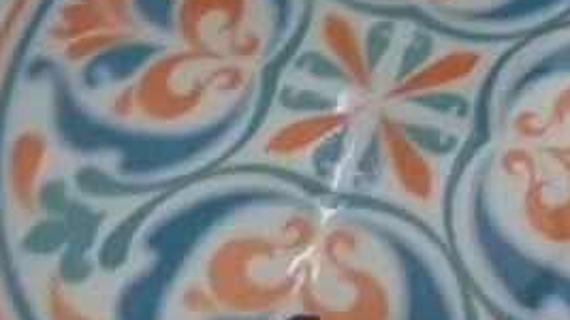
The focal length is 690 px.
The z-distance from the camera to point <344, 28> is 0.129 m.
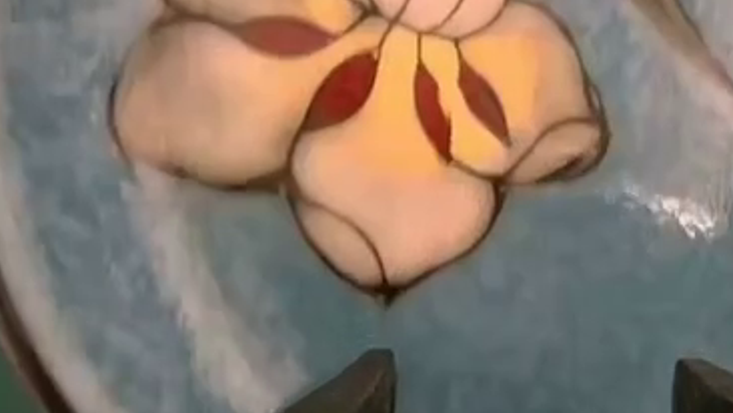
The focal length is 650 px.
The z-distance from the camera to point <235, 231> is 0.126 m.
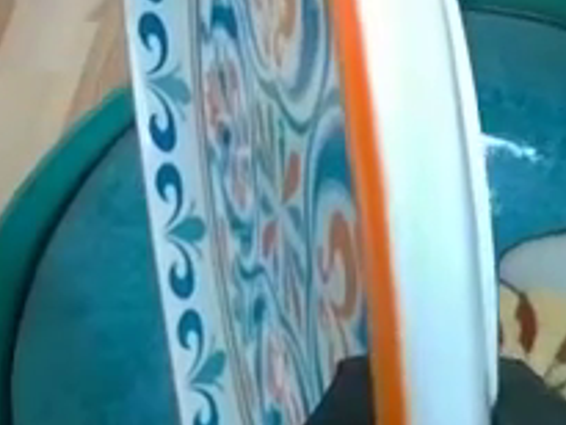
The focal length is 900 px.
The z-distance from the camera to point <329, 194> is 0.130 m.
